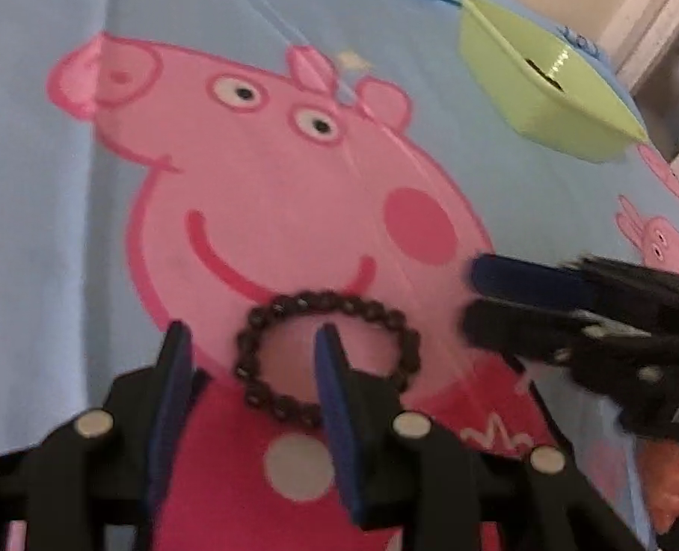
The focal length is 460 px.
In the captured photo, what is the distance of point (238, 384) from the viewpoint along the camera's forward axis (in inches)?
5.76

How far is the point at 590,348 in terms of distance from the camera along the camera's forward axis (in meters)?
0.135

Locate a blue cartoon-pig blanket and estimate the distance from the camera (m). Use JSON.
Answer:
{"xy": [6, 147], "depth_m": 0.149}

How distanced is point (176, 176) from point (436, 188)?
0.139 m

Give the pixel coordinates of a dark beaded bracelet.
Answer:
[248, 344]

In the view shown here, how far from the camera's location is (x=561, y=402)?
0.204 m

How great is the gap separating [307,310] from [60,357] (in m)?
0.090

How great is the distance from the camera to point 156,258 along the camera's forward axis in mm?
157

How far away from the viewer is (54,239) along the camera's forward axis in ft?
0.463

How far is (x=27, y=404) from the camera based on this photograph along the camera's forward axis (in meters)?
0.111

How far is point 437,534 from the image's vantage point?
0.060 m

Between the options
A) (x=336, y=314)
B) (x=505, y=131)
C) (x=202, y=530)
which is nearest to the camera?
(x=202, y=530)

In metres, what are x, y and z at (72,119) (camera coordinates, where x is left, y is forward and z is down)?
(0.117, 0.171, -0.069)

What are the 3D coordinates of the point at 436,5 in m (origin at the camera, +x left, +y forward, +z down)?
(-0.123, 0.452, -0.298)

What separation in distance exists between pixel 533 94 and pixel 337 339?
0.274m

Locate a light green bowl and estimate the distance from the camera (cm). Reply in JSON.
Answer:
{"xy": [507, 50], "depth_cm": 30.0}

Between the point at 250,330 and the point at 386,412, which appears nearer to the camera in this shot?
the point at 386,412

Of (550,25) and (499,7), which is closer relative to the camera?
(499,7)

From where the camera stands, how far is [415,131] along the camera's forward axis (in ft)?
0.888

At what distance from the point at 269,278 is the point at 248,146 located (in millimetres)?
72
